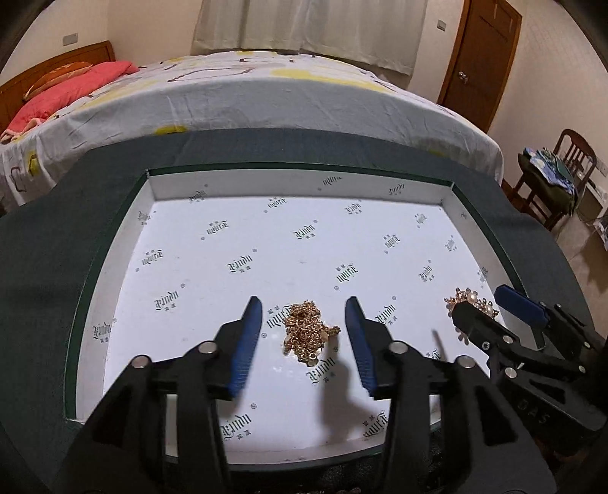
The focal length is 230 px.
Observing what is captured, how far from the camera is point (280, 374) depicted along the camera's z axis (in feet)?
0.38

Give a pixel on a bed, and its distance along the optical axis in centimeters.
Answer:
(265, 99), 36.4 centimeters

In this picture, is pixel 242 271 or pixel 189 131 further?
pixel 189 131

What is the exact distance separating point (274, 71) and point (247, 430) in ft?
2.00

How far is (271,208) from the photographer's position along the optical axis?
20.4 cm

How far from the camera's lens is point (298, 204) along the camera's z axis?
0.21m

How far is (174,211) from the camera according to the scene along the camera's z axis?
0.19 m

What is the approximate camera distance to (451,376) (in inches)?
2.50

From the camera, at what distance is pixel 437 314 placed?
0.15 metres

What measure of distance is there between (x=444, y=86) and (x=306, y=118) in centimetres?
201.1

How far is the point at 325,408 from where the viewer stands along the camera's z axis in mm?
106

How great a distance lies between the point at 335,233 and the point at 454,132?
46.3cm

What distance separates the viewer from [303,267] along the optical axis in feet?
0.55

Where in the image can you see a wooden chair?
(542, 188)

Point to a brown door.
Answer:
(483, 64)

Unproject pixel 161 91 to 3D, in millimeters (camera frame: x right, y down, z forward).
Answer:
(-286, -309, 326)

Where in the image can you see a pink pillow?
(72,87)

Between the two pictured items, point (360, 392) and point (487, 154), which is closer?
point (360, 392)

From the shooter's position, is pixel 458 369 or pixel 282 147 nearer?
pixel 458 369

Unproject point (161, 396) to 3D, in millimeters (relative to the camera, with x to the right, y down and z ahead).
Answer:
(-53, 55, 61)

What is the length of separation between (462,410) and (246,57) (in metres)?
1.28
